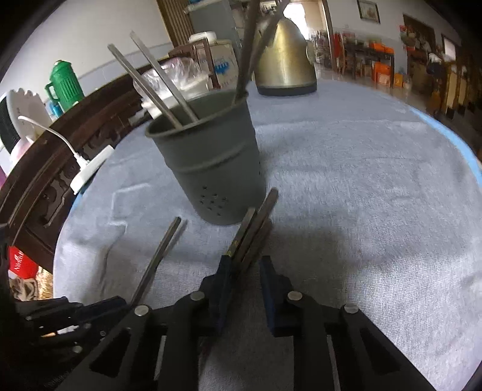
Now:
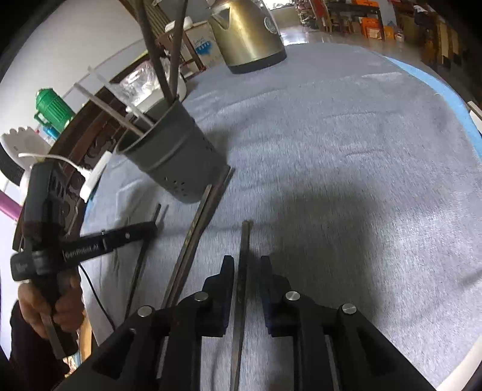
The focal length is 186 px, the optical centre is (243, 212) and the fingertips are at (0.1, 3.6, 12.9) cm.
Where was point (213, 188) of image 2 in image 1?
[258, 212]
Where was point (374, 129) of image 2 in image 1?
[410, 175]
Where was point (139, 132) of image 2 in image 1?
[176, 123]
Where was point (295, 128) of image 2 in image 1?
[341, 164]
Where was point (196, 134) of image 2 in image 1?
[253, 144]
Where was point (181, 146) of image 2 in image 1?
[239, 153]
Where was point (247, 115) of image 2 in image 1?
[286, 140]
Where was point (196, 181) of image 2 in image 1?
[238, 201]
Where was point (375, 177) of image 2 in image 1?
[417, 221]
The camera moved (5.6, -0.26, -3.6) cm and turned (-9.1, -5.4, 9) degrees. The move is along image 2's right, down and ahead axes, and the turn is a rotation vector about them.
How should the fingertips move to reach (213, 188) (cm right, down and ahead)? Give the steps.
Match in image 1: (258, 212)
Lens distortion: small
Corrected for the turn = (258, 212) rotated by (9.1, 5.4, -9) degrees = (274, 178)
Disparity in x = 274 - 213 = 61 px
Pixels from centre = 274 - 243 = 31 px
Depth = (focal length · move right - pixels from centre · move ahead) / disparity = (186 · 5.6 - 31 · (-3.6)) / 61 = (1041.6 - (-111.6)) / 61 = 1153.2 / 61 = 18.9 cm
Right of the camera = (x - centre x) · depth / focal length = (213 - 243) · 18.9 / 186 = -3.0 cm
Down from the camera = (y - centre y) · depth / focal length = (188 - 212) · 18.9 / 186 = -2.4 cm
From the fingertips = (right, down, depth) - fingertips = (-3.0, -2.4, 18.9) - (0.1, 3.6, 12.9) = (-3.1, -6.0, 6.0) cm
Between the fingers? no
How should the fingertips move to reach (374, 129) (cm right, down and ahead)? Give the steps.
Match in image 1: (410, 175)
Lens distortion: too large to triangulate
Depth ≈ 16.1 cm
Right of the camera ≈ 15.3 cm
Down from the camera ≈ -9.8 cm
From the fingertips = (right, down, depth) - fingertips = (15.3, -9.8, 16.1) - (0.1, 3.6, 12.9) = (15.2, -13.4, 3.2) cm
Between the fingers? no
